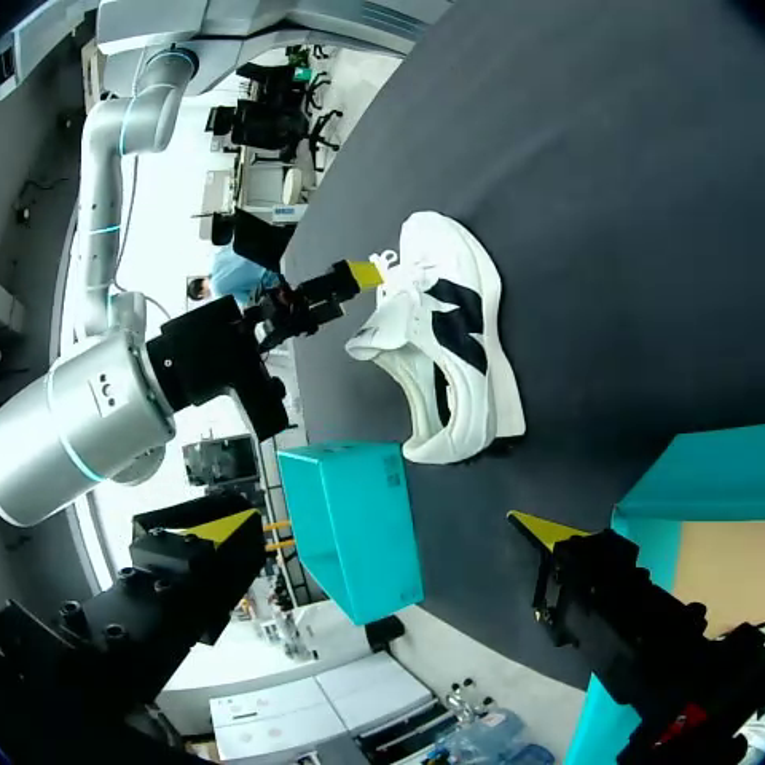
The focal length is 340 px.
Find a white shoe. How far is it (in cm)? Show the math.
Position in the image: (439, 295)
Opposite edges: (350, 352), (496, 327)
Size in the image = sqrt((496 - 350)^2 + (352 - 327)^2) = 148 px
Physical size ≈ 15.0 cm
Depth = focal length * physical size / size in the image = 340 * 15.0 / 148 = 34.5 cm
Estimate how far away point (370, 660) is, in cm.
250.6
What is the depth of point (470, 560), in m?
0.411
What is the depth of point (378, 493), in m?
0.511
